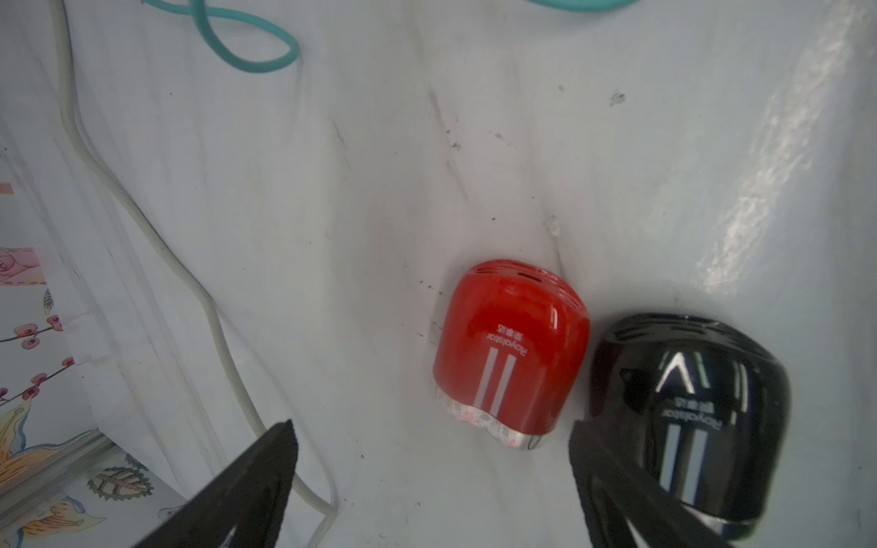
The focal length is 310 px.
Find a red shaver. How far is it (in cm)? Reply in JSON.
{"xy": [513, 345], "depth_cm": 11.5}
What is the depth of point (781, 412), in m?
0.096
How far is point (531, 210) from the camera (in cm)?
12.7
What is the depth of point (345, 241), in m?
0.170
